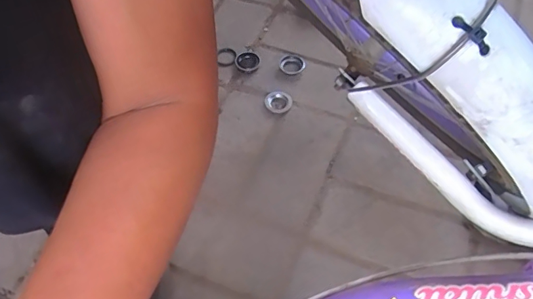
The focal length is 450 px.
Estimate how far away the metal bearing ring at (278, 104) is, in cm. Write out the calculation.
Opposite edges: (263, 102), (292, 102)
Actual size ~ 4.5 cm
Size in pixels = 292 - 263 = 29 px
Distance from the camera = focal length * actual size / size in pixels = 450 * 4.5 / 29 = 69.8 cm
